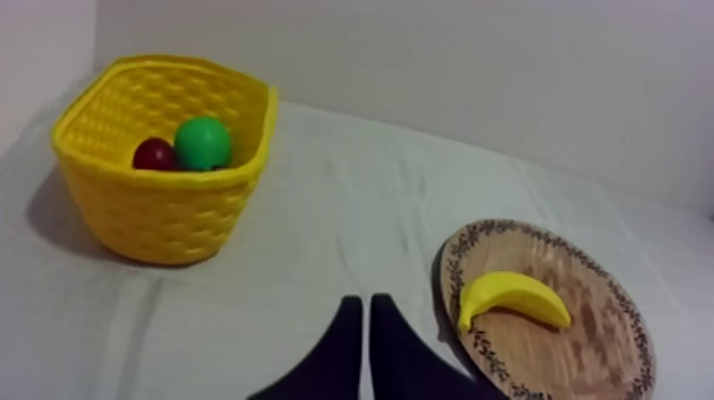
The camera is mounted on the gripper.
proximity winner the round green fruit located at (202, 144) vs the basket located at (160, 217) ... basket
deeper object, the banana located at (513, 296) vs the point at (100, 315) ... banana located at (513, 296)
d(the point at (677, 214), the round green fruit located at (202, 144)) (m) ... 0.925
the small red fruit located at (156, 155) observed depth (m) ... 0.365
